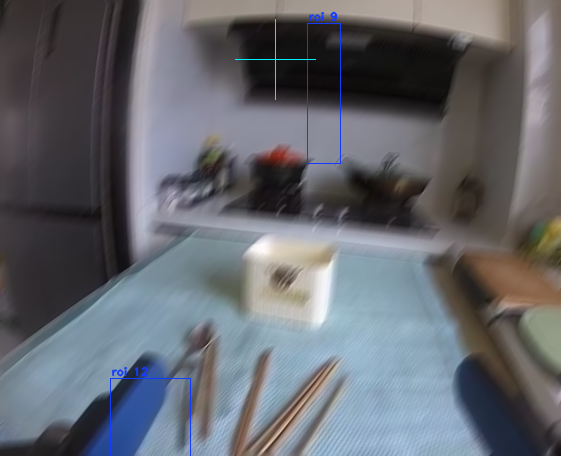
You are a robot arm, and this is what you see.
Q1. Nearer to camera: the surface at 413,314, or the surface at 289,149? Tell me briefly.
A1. Should be the surface at 413,314.

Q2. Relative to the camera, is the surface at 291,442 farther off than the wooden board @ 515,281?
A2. no

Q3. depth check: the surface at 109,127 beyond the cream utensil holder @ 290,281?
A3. yes

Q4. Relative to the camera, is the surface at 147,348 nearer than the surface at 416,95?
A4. yes

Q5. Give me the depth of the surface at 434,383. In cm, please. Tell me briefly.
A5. 46.6 centimeters from the camera.

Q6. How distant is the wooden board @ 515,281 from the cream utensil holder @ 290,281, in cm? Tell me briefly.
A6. That's roughly 52.1 centimeters.

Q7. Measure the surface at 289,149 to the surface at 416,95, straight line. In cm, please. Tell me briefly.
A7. ~62.7 centimeters

